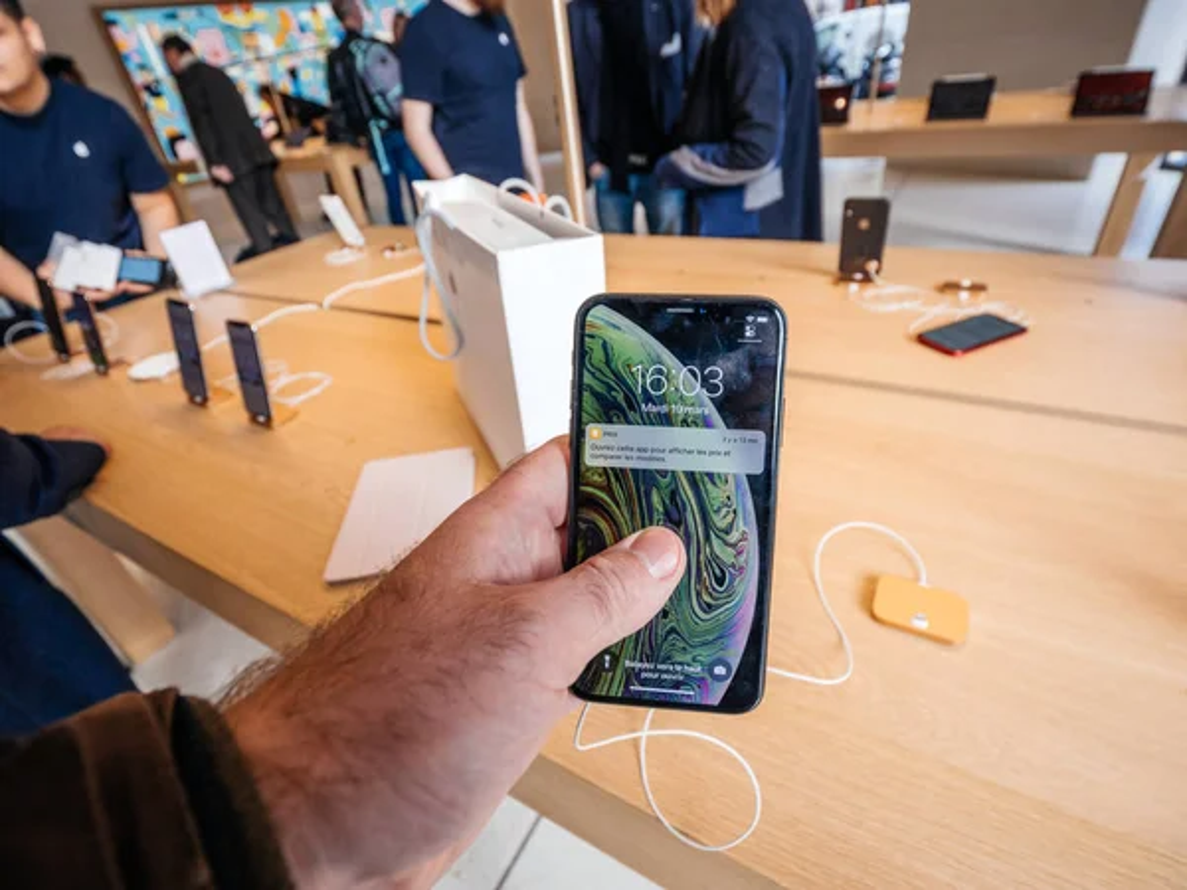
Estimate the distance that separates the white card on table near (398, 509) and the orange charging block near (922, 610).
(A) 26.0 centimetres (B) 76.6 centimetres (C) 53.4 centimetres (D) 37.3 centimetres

D

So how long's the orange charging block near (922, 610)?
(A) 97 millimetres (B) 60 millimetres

B

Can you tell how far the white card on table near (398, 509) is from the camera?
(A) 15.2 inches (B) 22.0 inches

B

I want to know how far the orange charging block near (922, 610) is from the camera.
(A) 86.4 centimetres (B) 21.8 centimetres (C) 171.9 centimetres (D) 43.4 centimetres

D

